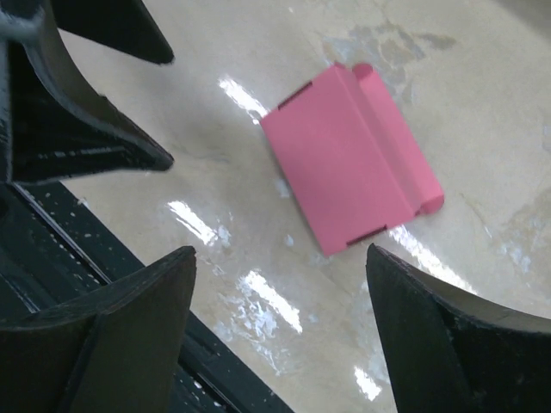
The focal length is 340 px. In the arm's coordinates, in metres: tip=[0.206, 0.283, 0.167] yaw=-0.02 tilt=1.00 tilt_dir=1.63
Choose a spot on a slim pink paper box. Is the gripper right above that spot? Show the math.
Slim pink paper box: pixel (356, 169)
Spot straight below the gripper: (301, 252)
Offset right in the image ≈ 0.045 m
Offset up in the image ≈ 0.062 m
Image right, in the arm's axes = (cos(yaw), sin(yaw)) = (cos(-0.02), sin(-0.02)) = (1.000, -0.020)
Image up, in the arm's axes = (-sin(yaw), cos(yaw)) = (0.020, 1.000)
Move = offset right × image right + offset up × image up = 0.045 × (1.000, -0.020) + 0.062 × (0.020, 1.000) = (0.046, 0.061) m
Goal = tip + move = (0.206, 0.283) + (0.046, 0.061) = (0.252, 0.344) m
Length of the move = √(0.046² + 0.061²) = 0.076 m
Lined up (within 0.02 m)? 0.076 ≥ 0.02, so no
